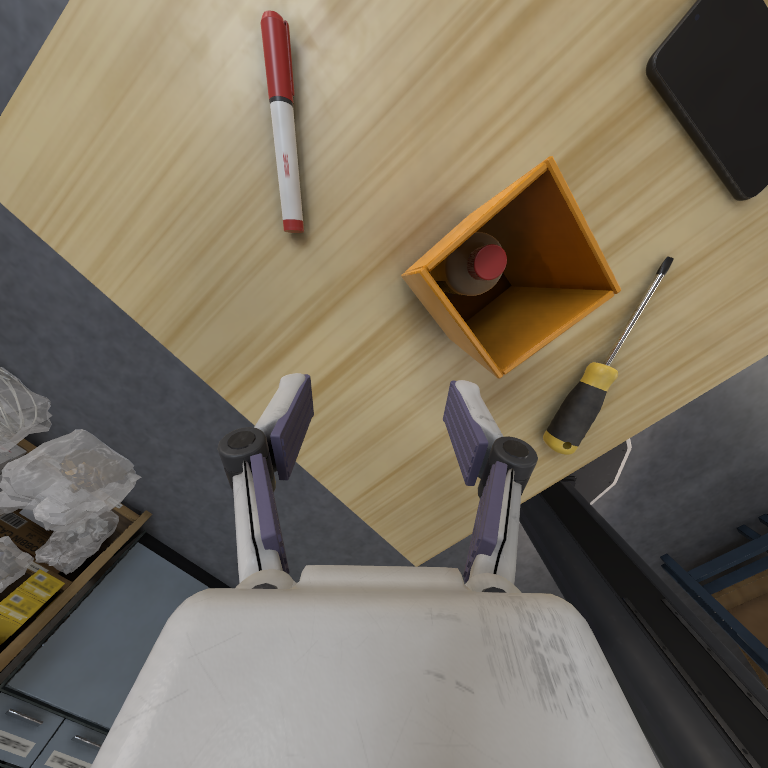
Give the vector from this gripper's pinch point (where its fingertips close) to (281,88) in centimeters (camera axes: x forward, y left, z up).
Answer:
(7.4, 7.4, 23.1)

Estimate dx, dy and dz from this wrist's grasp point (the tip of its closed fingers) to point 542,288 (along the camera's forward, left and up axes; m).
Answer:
(0.084, -0.125, 0.086)

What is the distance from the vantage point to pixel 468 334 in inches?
6.37

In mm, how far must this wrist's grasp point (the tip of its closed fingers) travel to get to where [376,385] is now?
174

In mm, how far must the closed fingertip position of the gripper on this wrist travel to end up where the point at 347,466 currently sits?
231

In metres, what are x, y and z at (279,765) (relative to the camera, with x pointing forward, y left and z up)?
(0.033, 0.012, -0.044)

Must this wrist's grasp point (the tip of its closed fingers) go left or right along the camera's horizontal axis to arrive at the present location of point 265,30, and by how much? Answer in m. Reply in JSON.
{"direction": "left", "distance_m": 0.081}

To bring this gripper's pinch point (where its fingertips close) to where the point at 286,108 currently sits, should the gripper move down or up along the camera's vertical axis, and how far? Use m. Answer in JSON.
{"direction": "up", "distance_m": 0.221}

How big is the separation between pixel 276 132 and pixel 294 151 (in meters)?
0.02

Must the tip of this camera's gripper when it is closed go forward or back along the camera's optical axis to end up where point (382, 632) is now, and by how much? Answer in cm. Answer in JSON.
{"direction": "back", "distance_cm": 9.2}

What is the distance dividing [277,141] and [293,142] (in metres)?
0.01

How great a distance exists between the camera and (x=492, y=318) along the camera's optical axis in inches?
9.57

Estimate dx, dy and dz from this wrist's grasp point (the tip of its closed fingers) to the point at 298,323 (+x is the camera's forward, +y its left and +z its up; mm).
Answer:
(150, 84, 73)

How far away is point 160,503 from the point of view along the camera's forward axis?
4.260ft

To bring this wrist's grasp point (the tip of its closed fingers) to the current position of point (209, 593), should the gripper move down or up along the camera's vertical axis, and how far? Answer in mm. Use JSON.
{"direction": "down", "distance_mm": 24}

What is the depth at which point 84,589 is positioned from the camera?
1193mm

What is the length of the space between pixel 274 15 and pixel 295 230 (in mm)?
132

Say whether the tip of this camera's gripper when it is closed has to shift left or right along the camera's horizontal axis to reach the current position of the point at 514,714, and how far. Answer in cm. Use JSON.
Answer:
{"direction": "right", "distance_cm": 1.9}

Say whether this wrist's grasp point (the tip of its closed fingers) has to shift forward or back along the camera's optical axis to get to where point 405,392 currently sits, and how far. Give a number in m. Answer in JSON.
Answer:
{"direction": "forward", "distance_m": 0.178}

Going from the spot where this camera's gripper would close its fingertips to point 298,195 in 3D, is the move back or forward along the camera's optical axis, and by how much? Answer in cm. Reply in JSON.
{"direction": "forward", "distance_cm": 10.2}
